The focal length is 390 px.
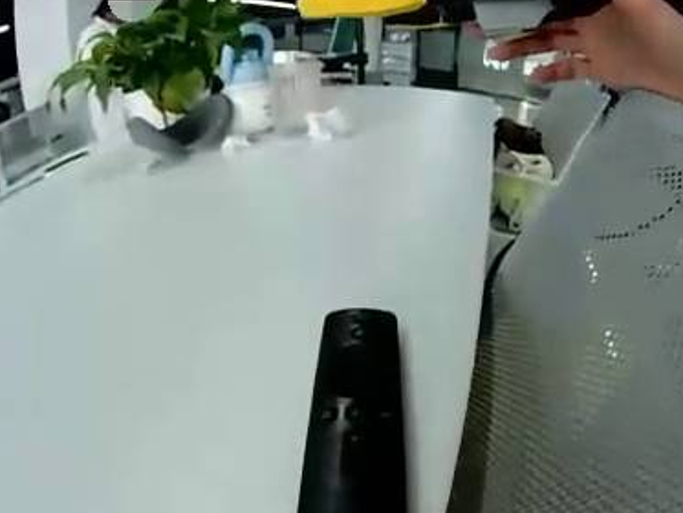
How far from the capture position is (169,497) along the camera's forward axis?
0.119 m

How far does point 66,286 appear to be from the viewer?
26.1cm

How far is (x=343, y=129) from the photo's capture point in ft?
1.901

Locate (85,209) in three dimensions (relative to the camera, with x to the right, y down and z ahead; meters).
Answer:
(-0.324, -0.078, 0.417)

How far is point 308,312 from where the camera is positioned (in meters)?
0.215

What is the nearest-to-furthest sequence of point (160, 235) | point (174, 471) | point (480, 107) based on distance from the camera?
point (174, 471)
point (160, 235)
point (480, 107)

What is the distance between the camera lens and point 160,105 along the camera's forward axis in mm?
576

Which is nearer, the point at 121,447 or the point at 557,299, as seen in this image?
the point at 121,447

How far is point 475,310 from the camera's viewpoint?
0.693 feet

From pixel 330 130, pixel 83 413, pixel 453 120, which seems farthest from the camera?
pixel 453 120

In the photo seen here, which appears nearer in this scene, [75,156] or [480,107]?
[75,156]

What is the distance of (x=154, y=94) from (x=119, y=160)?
152 mm

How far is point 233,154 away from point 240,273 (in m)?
0.330

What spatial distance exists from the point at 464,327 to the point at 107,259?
287 mm

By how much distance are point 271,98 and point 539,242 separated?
0.507m

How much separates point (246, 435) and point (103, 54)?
0.677m

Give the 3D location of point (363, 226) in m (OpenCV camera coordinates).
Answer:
(0.017, -0.024, 0.306)

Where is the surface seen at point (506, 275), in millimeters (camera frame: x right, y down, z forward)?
(99, 9, 219)

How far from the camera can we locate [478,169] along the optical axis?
44.7 cm

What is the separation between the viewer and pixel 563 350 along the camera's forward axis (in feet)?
0.463

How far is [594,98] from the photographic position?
0.897m

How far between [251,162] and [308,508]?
446 mm

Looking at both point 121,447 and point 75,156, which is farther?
point 75,156
